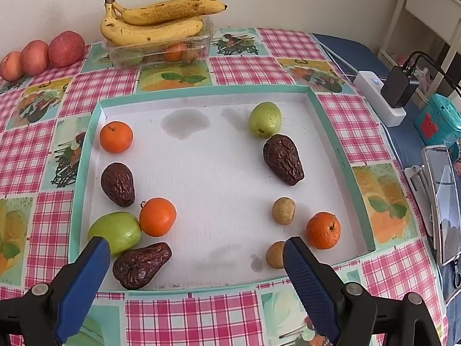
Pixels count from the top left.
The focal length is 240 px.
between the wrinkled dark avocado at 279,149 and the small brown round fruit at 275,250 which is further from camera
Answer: wrinkled dark avocado
